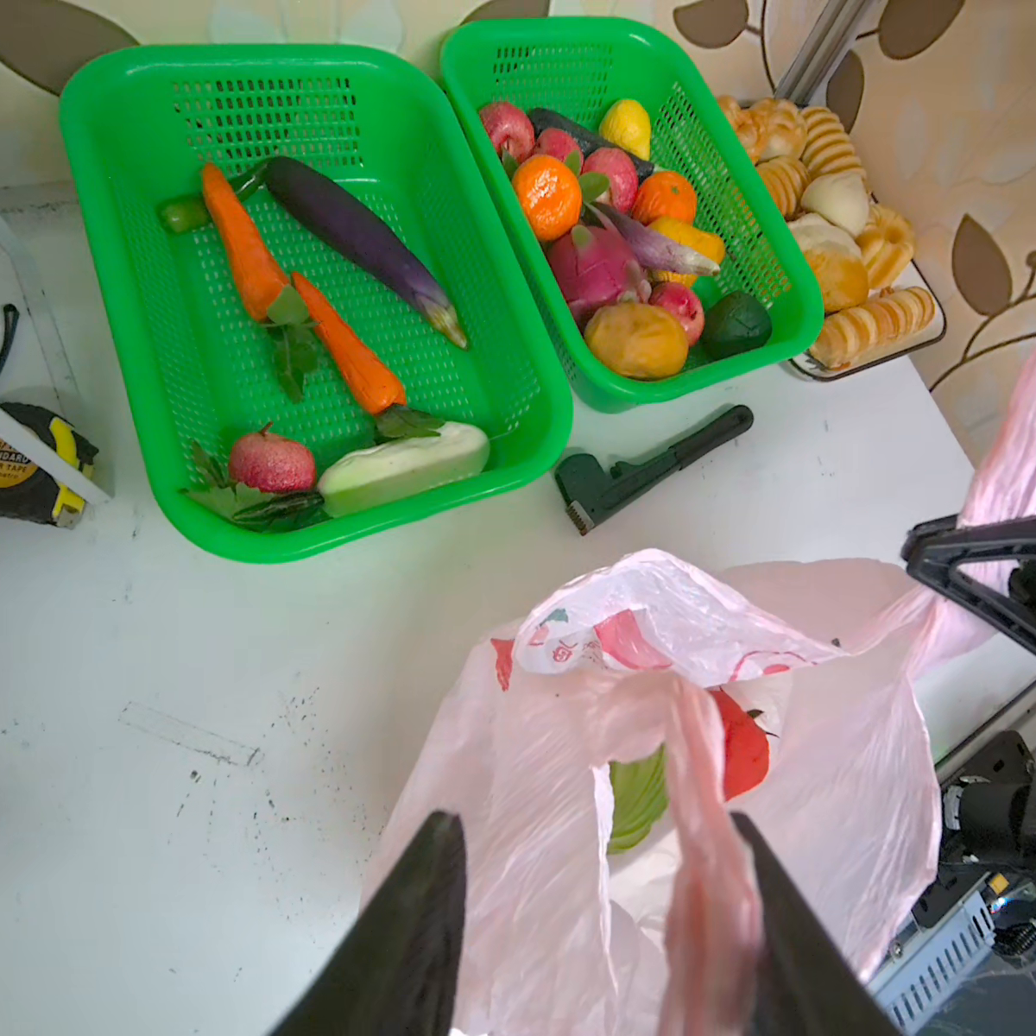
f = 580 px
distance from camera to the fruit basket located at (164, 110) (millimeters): 429
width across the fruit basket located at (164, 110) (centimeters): 27
